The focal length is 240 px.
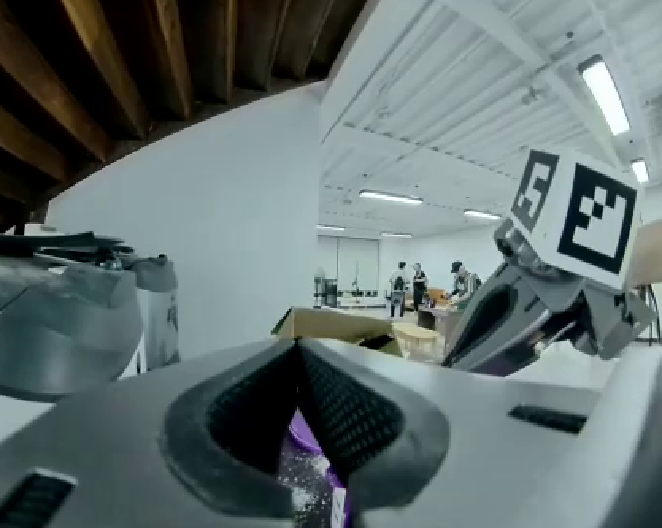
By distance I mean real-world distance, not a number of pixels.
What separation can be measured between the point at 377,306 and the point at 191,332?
4.874 meters

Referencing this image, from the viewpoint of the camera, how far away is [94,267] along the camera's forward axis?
253 mm

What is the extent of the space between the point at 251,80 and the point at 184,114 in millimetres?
478

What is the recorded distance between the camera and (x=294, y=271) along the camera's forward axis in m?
1.597

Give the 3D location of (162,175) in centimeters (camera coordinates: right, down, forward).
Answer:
(-96.0, -48.9, 109.7)

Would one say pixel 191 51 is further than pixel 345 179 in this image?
No

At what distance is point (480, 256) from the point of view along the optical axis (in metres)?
5.131

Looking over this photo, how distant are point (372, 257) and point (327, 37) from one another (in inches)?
192.31

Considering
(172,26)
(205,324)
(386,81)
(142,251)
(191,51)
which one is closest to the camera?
(172,26)

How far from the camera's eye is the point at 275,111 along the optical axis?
1362 mm

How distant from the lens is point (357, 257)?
219.04 inches

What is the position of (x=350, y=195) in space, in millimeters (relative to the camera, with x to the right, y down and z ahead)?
(342, -1149, 3970)

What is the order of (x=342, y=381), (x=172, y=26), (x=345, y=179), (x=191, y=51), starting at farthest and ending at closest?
1. (x=345, y=179)
2. (x=191, y=51)
3. (x=172, y=26)
4. (x=342, y=381)

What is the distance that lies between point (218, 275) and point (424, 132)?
8.218ft

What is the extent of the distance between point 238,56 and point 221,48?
251 mm

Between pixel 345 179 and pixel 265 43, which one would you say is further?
pixel 345 179

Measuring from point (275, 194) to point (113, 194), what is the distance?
99.7 centimetres

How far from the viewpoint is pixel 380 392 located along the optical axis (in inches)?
2.70

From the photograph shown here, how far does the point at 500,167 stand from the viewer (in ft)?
10.009

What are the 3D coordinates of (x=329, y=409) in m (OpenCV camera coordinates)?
(0.001, 0.056, 0.088)

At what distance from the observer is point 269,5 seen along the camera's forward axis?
654 millimetres

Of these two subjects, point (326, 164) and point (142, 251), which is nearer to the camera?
point (142, 251)

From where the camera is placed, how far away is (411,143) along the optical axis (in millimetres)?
2603
